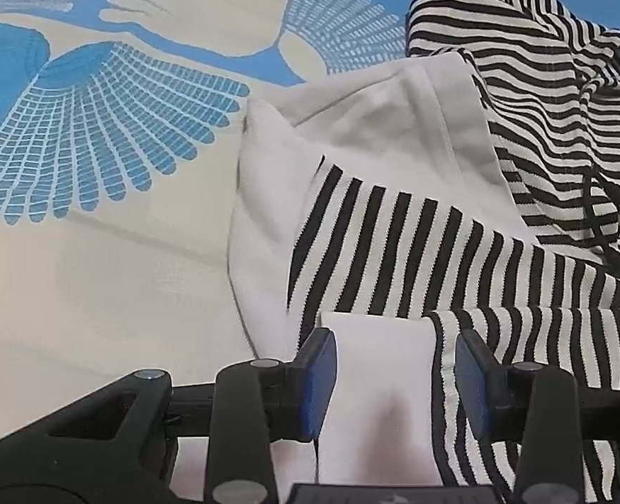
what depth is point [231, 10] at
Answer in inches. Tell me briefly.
The depth of point [231, 10] is 14.5 inches.
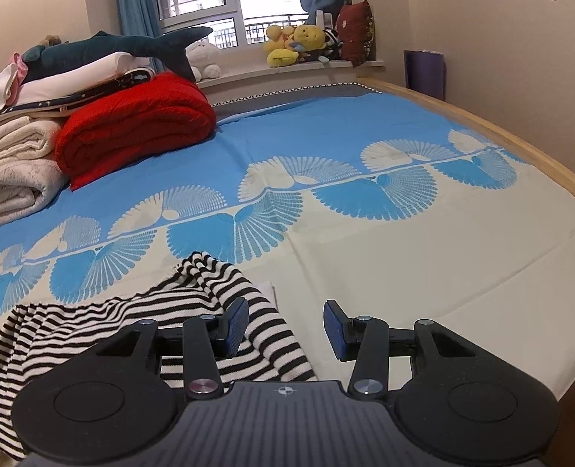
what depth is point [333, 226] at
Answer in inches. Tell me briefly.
The depth of point [333, 226] is 17.8 inches.
